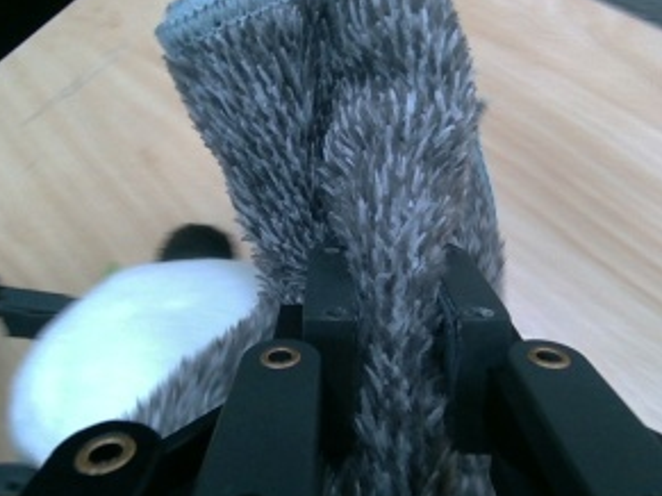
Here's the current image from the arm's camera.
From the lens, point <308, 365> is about 6.9cm away.
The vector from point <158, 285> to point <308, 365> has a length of 11.3cm.
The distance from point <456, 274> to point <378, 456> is 3.3cm.
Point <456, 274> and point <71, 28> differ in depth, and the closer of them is point <456, 274>.
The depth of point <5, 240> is 30.9cm.
